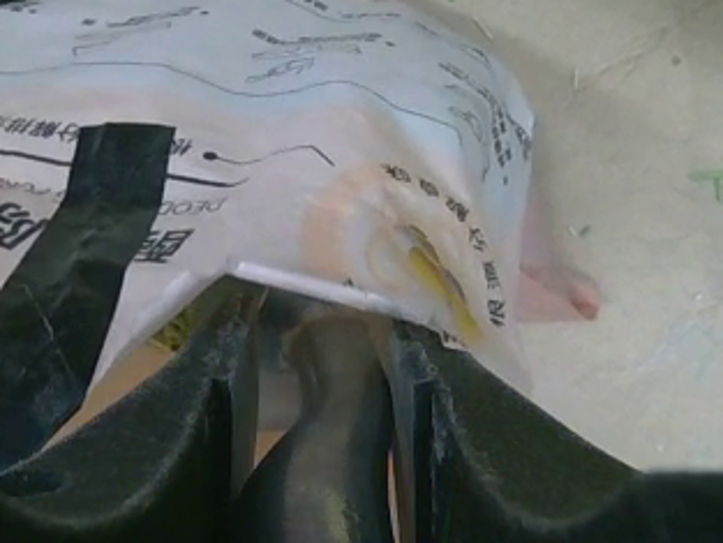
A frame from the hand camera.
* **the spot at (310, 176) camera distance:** 0.161 m
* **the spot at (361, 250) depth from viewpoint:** 0.148 m
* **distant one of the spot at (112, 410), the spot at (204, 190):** The spot at (204, 190)
